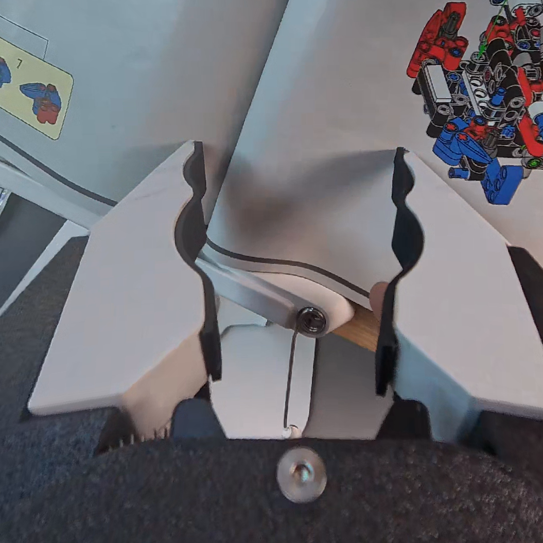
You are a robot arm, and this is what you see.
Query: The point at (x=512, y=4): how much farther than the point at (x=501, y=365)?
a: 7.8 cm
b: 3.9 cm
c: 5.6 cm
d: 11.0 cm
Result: b
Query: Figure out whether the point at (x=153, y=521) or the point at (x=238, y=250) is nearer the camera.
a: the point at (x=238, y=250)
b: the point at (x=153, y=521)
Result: b
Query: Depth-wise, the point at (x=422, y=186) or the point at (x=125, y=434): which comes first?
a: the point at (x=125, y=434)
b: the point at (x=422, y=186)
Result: a
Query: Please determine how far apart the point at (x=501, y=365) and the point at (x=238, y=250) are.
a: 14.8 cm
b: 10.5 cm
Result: b
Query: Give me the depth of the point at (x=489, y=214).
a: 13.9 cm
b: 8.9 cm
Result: a
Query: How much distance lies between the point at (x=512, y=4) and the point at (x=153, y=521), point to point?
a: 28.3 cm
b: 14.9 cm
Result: b
